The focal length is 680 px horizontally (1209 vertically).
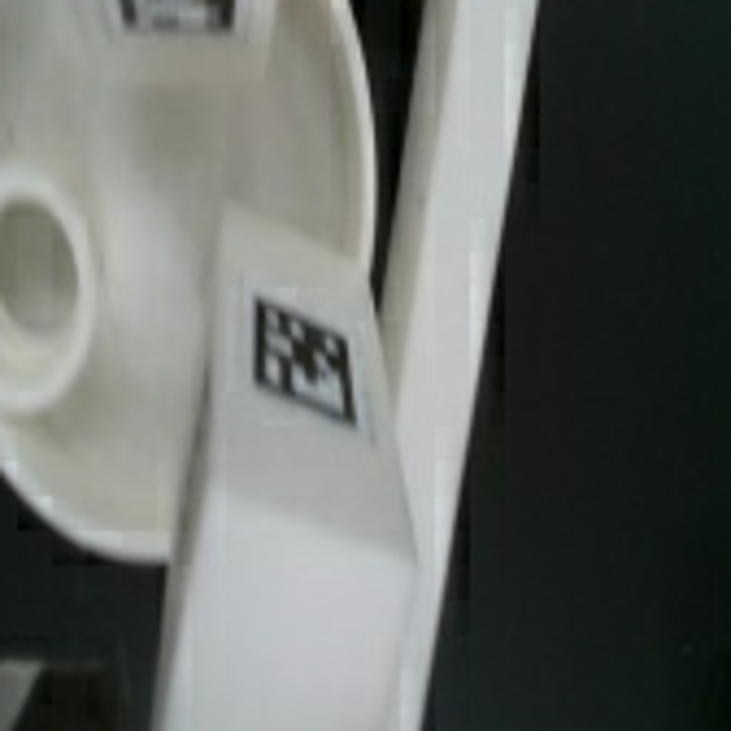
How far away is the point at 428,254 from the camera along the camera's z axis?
0.174 metres

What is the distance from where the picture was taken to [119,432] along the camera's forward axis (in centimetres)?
18.2

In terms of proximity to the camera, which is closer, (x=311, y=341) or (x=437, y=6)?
(x=311, y=341)

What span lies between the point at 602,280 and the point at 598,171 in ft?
0.064

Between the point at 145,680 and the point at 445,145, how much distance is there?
0.404 feet

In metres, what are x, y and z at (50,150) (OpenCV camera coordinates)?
(-0.079, -0.030, 0.172)

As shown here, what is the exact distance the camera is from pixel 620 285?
21.9 cm

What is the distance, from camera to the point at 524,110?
20.4 centimetres

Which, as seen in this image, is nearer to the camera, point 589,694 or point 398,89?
point 398,89

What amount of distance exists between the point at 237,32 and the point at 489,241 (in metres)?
0.072

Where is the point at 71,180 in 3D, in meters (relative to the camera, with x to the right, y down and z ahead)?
(-0.074, -0.026, 0.175)

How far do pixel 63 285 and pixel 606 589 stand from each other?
0.178 meters

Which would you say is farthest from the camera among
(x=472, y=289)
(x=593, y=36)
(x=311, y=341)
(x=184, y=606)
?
(x=593, y=36)

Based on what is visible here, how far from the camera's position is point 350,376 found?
137 millimetres

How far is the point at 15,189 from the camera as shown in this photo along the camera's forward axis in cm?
15.2

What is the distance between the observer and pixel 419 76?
188 mm

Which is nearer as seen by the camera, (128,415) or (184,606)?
(184,606)

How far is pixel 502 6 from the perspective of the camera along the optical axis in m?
0.168

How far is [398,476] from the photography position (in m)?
0.124

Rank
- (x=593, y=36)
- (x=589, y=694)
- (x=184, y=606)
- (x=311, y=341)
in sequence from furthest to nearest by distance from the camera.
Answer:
(x=589, y=694) → (x=593, y=36) → (x=311, y=341) → (x=184, y=606)

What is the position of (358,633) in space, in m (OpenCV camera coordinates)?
(-0.001, 0.024, 0.110)

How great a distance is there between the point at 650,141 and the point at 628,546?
7.6 cm

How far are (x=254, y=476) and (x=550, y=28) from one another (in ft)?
0.447
